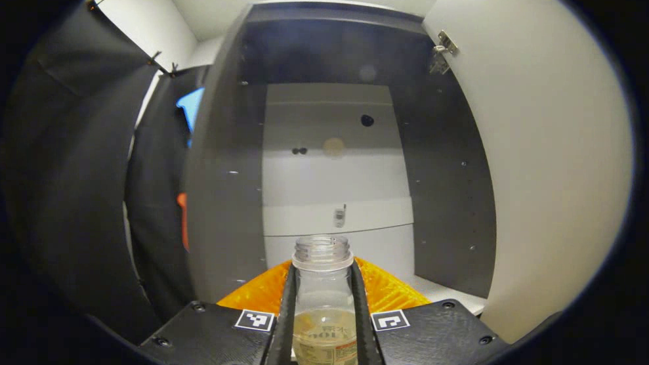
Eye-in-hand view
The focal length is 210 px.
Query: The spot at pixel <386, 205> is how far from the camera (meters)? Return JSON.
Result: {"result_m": 0.476}
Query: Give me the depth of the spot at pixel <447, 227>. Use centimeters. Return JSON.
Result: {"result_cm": 33.6}
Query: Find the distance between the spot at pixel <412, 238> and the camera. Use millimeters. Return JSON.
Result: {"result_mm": 468}
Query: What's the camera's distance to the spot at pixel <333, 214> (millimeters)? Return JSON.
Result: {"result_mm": 460}
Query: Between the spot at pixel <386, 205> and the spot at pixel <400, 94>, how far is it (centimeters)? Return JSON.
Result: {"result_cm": 32.2}
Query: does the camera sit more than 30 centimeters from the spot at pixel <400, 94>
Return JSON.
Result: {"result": true}
